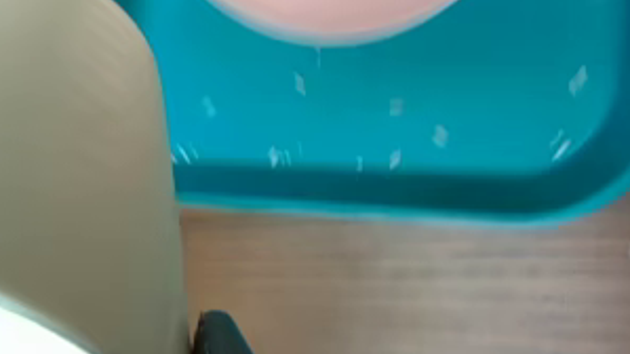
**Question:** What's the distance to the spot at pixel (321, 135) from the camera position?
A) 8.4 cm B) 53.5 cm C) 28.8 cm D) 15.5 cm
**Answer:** C)

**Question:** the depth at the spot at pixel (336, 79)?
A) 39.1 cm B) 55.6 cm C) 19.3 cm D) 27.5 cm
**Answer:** D)

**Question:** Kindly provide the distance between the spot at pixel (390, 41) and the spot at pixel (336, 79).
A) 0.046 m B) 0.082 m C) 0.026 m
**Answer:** C)

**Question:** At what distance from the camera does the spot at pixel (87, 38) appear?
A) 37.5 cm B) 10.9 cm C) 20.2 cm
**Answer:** B)

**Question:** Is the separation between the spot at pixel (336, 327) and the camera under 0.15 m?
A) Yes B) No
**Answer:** B)

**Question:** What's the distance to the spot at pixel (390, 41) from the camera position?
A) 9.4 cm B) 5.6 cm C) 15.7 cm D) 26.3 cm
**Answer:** D)

